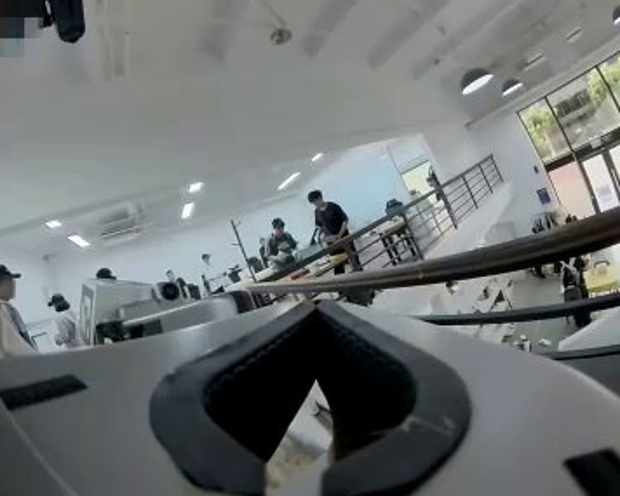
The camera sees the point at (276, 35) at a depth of 1.685 metres.
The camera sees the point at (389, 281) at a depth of 1.015 metres.
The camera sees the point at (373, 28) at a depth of 2.935 metres.
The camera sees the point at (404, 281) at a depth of 0.953 metres.
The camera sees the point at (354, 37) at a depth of 3.022 metres.
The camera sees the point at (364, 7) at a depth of 2.447 metres.
